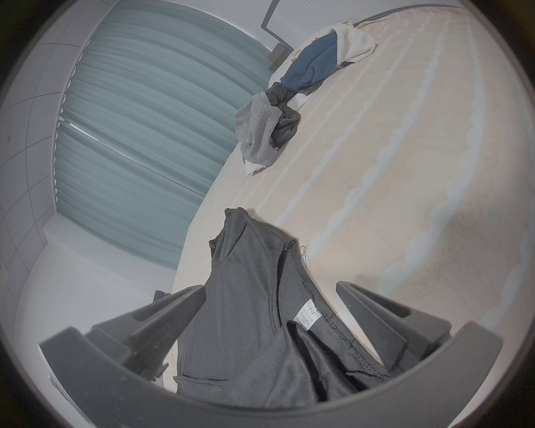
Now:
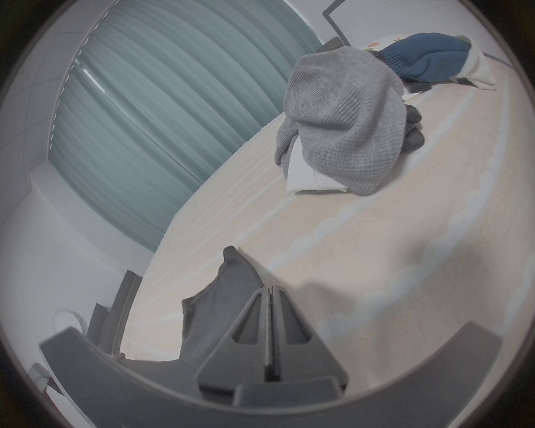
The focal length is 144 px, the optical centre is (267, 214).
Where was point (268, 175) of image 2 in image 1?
[243, 172]
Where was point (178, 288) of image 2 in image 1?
[205, 251]
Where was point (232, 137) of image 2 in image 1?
[218, 151]
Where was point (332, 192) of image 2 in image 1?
[262, 169]
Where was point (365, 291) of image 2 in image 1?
[266, 194]
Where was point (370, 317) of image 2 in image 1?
[266, 200]
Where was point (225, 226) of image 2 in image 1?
[226, 206]
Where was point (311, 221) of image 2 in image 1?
[255, 183]
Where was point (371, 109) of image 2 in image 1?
[257, 135]
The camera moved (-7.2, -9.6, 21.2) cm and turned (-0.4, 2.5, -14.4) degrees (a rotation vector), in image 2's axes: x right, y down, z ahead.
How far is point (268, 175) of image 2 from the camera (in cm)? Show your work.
Same point in image 1: (243, 172)
Lens distortion: small
Corrected for the turn = (243, 172) rotated by (0.4, -2.5, 14.4) degrees = (248, 165)
Disparity in x = 248 - 268 = -20 px
Pixels from centre = 248 - 267 = -19 px
Depth = (focal length * move right - pixels from centre * move ahead) / disparity = (144 * (-7.2) - (-19) * 21.2) / (-20) = (-1036.8 - (-402.8)) / (-20) = -634 / (-20) = 31.7 cm
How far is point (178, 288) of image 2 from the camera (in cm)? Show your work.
Same point in image 1: (205, 251)
Lens distortion: too large to triangulate
Estimated depth ~ 27.1 cm
